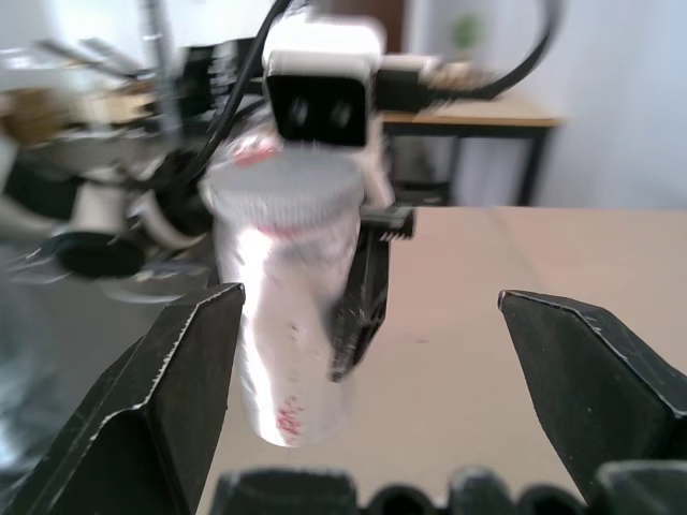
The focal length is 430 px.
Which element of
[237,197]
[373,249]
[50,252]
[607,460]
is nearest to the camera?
[607,460]

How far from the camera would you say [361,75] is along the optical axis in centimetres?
15.4

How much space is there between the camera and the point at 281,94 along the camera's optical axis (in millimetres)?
166

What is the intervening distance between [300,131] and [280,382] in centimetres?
10.2

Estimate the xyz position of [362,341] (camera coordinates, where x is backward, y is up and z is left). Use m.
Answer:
(-0.159, -0.031, -0.009)

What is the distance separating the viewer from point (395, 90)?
166mm

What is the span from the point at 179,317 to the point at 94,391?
1.7 centimetres

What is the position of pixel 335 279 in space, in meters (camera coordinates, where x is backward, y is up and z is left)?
(-0.151, -0.007, 0.001)

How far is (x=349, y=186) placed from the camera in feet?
0.465

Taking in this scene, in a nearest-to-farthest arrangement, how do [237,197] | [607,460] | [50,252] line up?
[607,460] → [237,197] → [50,252]

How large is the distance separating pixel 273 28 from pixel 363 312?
0.112 metres

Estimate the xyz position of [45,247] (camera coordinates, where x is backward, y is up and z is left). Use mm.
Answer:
(-291, 8, 202)

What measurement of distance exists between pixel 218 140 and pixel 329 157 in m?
0.097

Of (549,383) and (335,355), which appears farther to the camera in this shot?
(335,355)

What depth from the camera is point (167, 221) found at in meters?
0.296

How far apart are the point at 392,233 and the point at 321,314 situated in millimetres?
53

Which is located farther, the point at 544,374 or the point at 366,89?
the point at 366,89

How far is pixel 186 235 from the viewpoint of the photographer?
1.019 feet

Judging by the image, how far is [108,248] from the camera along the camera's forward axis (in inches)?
11.35

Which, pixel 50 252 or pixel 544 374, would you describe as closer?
pixel 544 374

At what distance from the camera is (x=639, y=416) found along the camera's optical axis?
0.203 feet

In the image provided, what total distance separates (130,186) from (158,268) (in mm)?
70

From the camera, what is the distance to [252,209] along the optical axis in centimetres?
12.9
